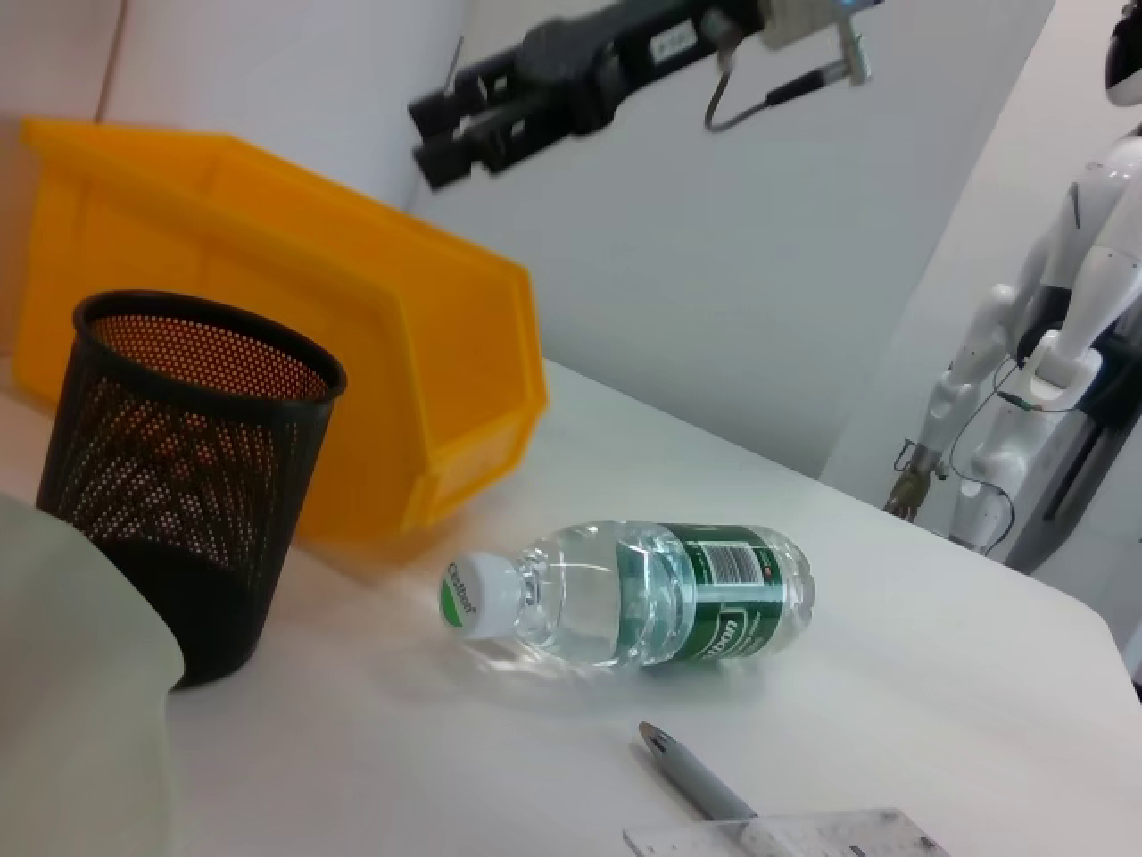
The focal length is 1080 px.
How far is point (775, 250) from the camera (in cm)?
82.9
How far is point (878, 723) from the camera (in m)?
0.497
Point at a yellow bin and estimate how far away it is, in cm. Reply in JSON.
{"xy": [425, 316], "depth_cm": 54.8}
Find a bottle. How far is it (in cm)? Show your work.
Location: (609, 593)
Edges: (628, 522), (628, 663)
Apparent span = 663 − 522 = 141 px
Real span ≈ 5.8 cm
Depth = focal length × real span / apparent span = 1080 × 5.8 / 141 = 44.4 cm
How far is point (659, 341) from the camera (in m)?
0.869
